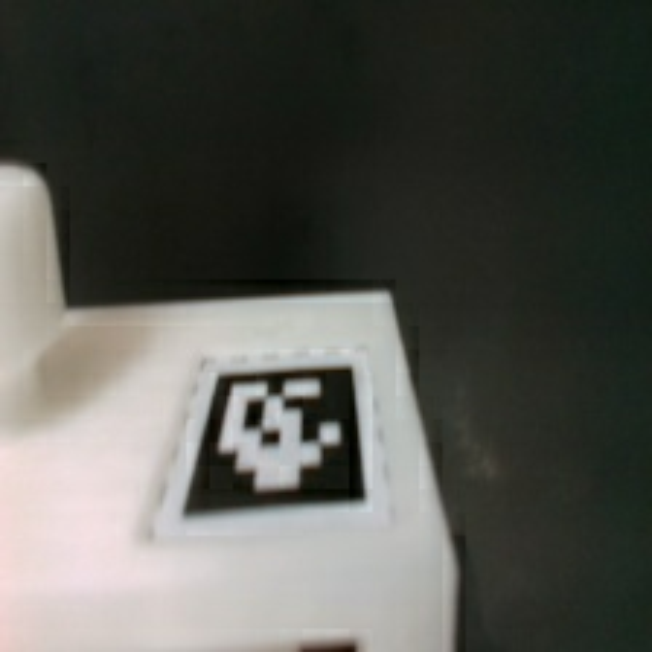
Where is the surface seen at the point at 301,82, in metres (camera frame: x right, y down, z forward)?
(-0.008, -0.035, 0.120)

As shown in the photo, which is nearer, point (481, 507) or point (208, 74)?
point (208, 74)

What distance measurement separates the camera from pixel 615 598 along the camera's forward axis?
15.8cm

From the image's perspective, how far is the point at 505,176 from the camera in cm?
12.6

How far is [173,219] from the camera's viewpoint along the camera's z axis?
12.8 centimetres

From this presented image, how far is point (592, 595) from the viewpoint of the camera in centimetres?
15.8

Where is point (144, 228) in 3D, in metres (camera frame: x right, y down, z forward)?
(-0.052, -0.014, 0.128)

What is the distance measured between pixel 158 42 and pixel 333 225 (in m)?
0.05

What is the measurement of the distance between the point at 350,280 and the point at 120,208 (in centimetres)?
6.5

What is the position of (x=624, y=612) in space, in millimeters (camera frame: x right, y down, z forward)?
(102, 57, 160)

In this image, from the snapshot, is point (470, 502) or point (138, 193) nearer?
point (138, 193)

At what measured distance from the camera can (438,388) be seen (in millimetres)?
140

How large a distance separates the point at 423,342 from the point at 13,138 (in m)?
0.12

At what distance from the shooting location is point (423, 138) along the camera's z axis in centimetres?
12.4

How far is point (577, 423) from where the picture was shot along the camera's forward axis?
0.14 m

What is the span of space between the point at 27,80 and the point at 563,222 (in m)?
0.15

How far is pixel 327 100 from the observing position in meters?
0.12

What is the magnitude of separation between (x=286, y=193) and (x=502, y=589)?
0.343ft

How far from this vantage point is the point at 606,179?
0.13 metres

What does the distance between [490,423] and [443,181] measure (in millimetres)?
47
